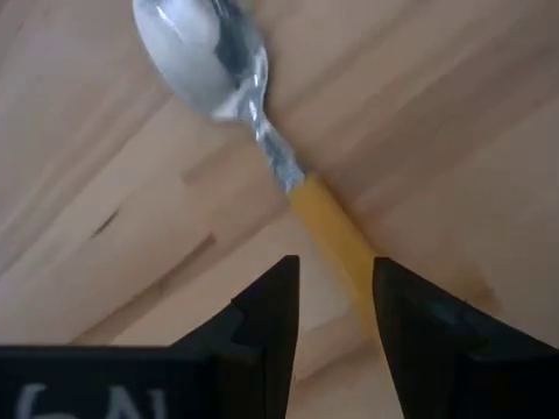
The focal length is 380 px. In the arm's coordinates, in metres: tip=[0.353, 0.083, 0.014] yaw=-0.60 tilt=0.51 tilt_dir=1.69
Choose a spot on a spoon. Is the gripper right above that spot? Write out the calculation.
Spoon: pixel (206, 52)
Spot straight below the gripper: (352, 273)
Error right in the image: about -0.050 m
Error up in the image: about 0.077 m
Image right, in the arm's axes = (cos(yaw), sin(yaw)) = (cos(-0.60), sin(-0.60)) = (0.825, -0.565)
Image up, in the arm's axes = (-sin(yaw), cos(yaw)) = (0.565, 0.825)
Move = error right * image right + error up * image up = -0.050 * (0.825, -0.565) + 0.077 * (0.565, 0.825) = (0.002, 0.092) m
Target = tip + move = (0.353, 0.083) + (0.002, 0.092) = (0.355, 0.175) m
Length of the move = sqrt(0.002^2 + 0.092^2) = 0.092 m
Lined up (within 0.02 m)? 0.092 >= 0.02, so no
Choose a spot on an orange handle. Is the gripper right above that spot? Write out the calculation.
Orange handle: pixel (328, 227)
Spot straight below the gripper: (352, 273)
Error right in the image: about -0.007 m
Error up in the image: about 0.016 m
Image right, in the arm's axes = (cos(yaw), sin(yaw)) = (cos(-0.60), sin(-0.60)) = (0.825, -0.565)
Image up, in the arm's axes = (-sin(yaw), cos(yaw)) = (0.565, 0.825)
Move = error right * image right + error up * image up = -0.007 * (0.825, -0.565) + 0.016 * (0.565, 0.825) = (0.003, 0.017) m
Target = tip + move = (0.353, 0.083) + (0.003, 0.017) = (0.356, 0.100) m
Length of the move = sqrt(0.003^2 + 0.017^2) = 0.017 m
Lined up (within 0.02 m)? 0.017 < 0.02, so yes
